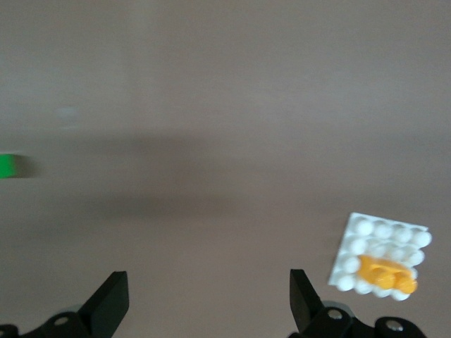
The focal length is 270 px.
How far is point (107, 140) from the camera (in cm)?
38.5
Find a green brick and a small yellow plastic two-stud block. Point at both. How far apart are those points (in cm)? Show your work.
Green brick: at (7, 160), depth: about 38.0 cm
Small yellow plastic two-stud block: at (385, 274), depth: about 38.6 cm
Offset in the image plane: about 55.9 cm
Depth offset = 38.6 - 38.0 = 0.6 cm
Distance = sqrt(offset in the image plane^2 + depth offset^2) = sqrt(55.9^2 + 0.6^2) = 55.9 cm
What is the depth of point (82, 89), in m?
0.370
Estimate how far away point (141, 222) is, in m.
0.413
